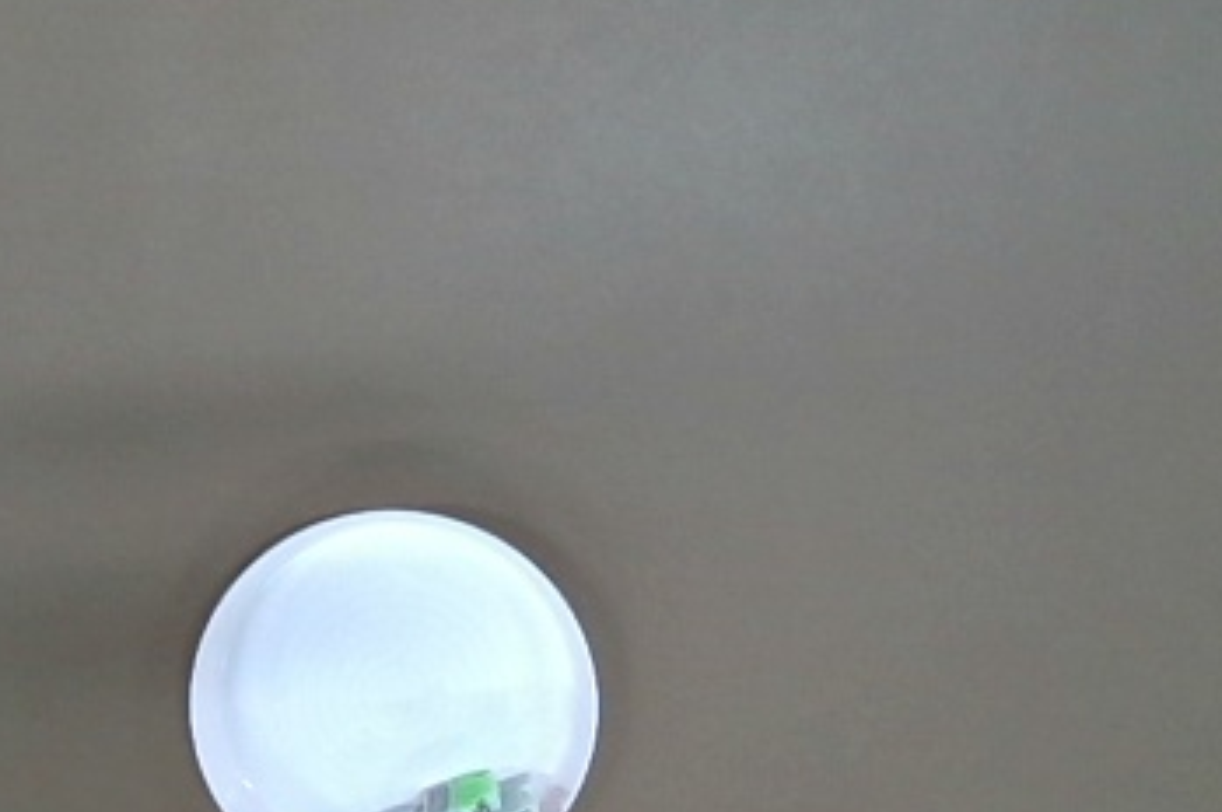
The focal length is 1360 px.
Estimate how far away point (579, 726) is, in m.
0.616
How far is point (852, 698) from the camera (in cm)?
62.6
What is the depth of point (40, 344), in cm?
60.6
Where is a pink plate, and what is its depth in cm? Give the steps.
Pixel: (292, 645)
Opposite edges: (190, 708), (600, 708)
Apparent span = 600 - 190 = 410 px
Actual span: about 18.4 cm
Depth = focal length * actual span / apparent span = 1360 * 18.4 / 410 = 61.0 cm
